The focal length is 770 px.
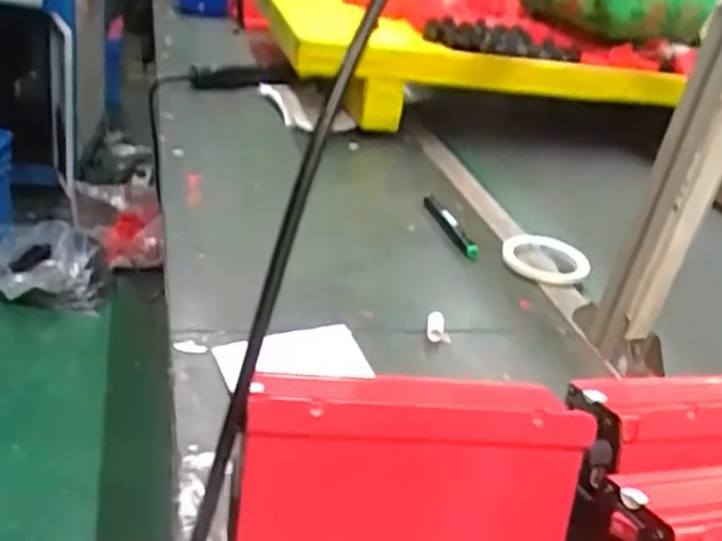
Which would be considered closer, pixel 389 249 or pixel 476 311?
pixel 476 311

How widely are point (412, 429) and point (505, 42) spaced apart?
0.986 meters

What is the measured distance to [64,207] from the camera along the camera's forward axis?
1910 mm

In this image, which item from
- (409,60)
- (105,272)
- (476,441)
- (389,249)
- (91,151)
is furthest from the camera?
(91,151)

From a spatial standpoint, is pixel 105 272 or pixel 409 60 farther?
pixel 105 272

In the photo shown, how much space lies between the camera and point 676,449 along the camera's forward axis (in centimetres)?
39.9

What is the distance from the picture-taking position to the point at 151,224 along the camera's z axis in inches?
73.23

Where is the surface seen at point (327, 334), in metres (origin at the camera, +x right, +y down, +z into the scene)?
(-0.030, 0.057, 0.678)

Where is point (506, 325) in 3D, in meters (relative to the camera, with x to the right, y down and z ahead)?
(0.142, 0.053, 0.744)

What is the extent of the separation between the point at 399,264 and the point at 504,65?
14.99 inches

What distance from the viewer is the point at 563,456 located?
384 mm

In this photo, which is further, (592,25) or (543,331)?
(592,25)

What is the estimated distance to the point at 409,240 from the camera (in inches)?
34.38

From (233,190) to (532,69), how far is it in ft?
1.582

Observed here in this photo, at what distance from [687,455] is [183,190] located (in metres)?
0.639

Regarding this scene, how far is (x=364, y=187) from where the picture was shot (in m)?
0.971

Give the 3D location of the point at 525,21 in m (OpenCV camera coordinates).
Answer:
(0.289, -0.438, 1.349)

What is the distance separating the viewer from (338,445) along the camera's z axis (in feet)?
1.203

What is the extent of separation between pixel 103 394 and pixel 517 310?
1.172 metres

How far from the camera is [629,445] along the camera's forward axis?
0.393 metres

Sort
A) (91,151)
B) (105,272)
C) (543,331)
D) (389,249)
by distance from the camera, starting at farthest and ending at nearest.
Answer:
1. (91,151)
2. (105,272)
3. (389,249)
4. (543,331)

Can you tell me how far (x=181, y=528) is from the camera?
501 millimetres

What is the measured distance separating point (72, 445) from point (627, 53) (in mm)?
1311
